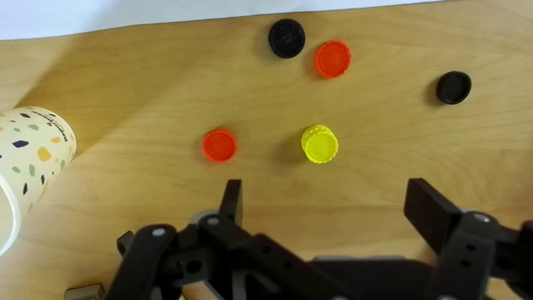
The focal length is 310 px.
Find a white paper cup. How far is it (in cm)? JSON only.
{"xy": [39, 146], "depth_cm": 22.1}
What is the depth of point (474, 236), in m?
0.099
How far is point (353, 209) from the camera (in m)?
0.343
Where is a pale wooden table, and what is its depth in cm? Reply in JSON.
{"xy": [395, 137], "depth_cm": 31.4}
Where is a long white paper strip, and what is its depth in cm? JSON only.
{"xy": [125, 12], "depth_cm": 24.5}
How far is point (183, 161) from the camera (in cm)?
29.7
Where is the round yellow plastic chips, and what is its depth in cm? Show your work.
Position in the image: (320, 144)
Opposite edges: (309, 126), (329, 160)
Size in the image = √((329 − 309)² + (160 − 126)²) = 39 px
Real size ≈ 3.8 cm
Distance = focal length × real size / size in the image = 310 × 3.8 / 39 = 30.2 cm
